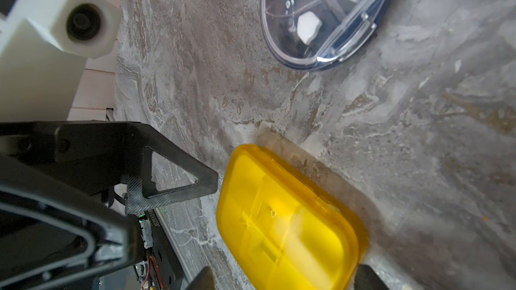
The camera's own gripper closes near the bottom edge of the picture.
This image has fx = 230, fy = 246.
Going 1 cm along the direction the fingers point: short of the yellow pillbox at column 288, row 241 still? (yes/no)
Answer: yes
